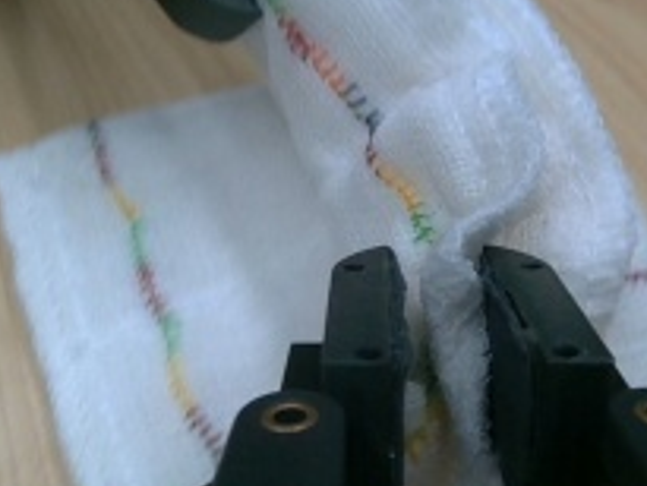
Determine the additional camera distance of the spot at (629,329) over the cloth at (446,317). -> 40mm farther.
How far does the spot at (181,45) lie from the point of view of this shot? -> Depth: 219mm.
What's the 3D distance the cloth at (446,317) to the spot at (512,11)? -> approx 55mm
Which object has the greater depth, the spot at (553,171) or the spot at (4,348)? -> The spot at (4,348), I'd say.
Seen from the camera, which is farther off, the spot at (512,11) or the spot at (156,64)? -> It would be the spot at (156,64).
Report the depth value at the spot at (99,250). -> Close to 177mm.
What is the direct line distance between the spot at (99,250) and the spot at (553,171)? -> My estimate is 118mm.
